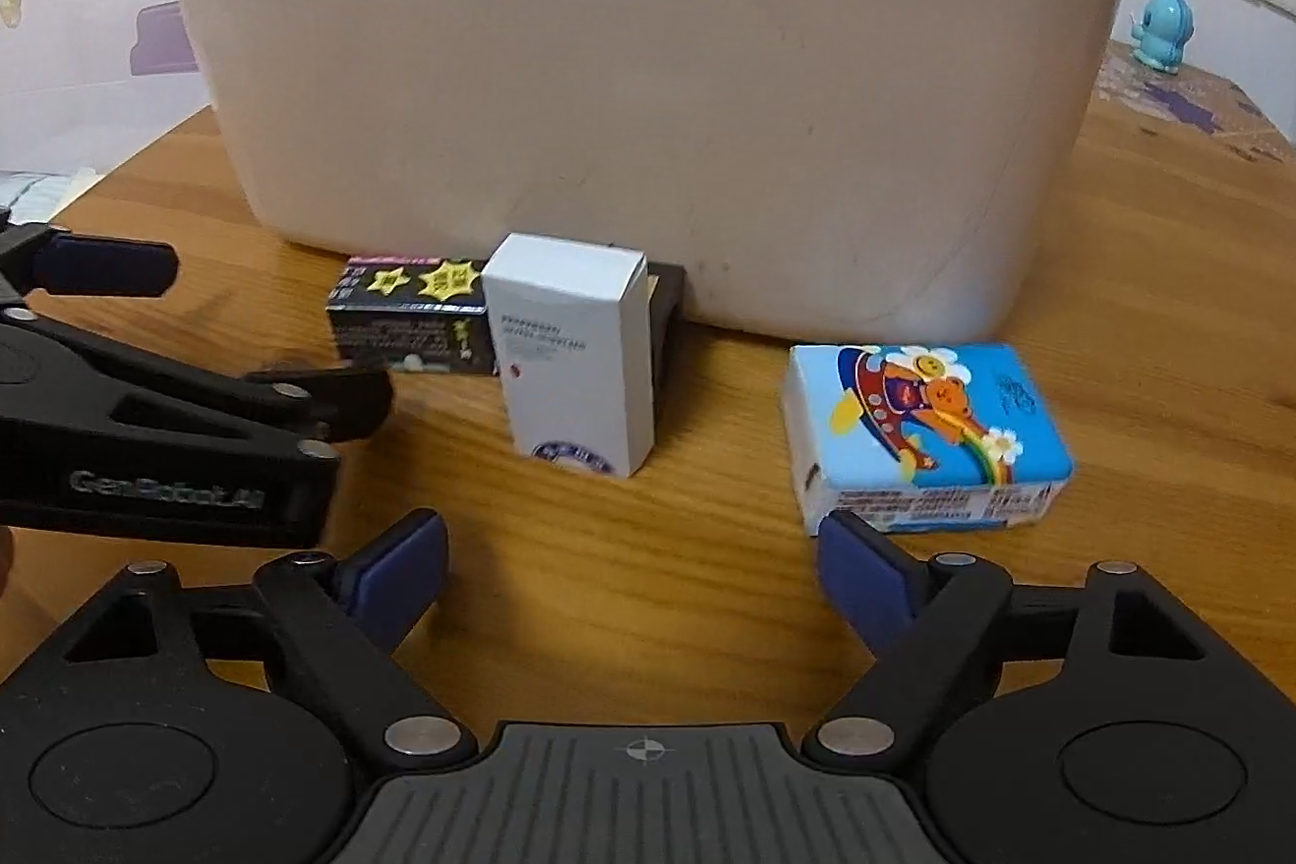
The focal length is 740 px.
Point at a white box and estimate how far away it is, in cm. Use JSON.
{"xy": [569, 308], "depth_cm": 14.7}
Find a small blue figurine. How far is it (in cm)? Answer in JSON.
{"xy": [1165, 28], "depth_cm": 43.6}
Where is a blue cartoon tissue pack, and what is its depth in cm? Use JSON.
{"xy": [908, 436], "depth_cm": 15.9}
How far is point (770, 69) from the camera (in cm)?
14.9
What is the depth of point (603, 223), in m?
0.198
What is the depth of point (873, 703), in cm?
6.3
